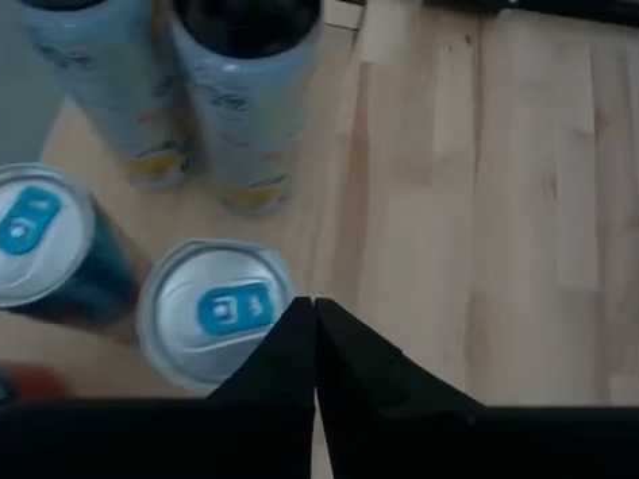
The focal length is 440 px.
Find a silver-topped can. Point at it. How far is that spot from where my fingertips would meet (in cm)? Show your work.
Where the fingertips would meet: at (324, 323), depth ≈ 11.0 cm
Silver-topped can: at (216, 296), depth ≈ 14.3 cm
Forward = object depth − fingertip depth = 14.3 − 11.0 = 3.3 cm
Right of the fingertips ≈ -3.2 cm
Down from the fingertips ≈ -0.3 cm
Distance = √(forward² + right² + down²) = √(3.3² + (-3.2)² + (-0.3)²) = 4.6 cm
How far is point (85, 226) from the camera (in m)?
0.149
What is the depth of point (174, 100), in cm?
22.2
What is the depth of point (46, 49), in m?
0.170
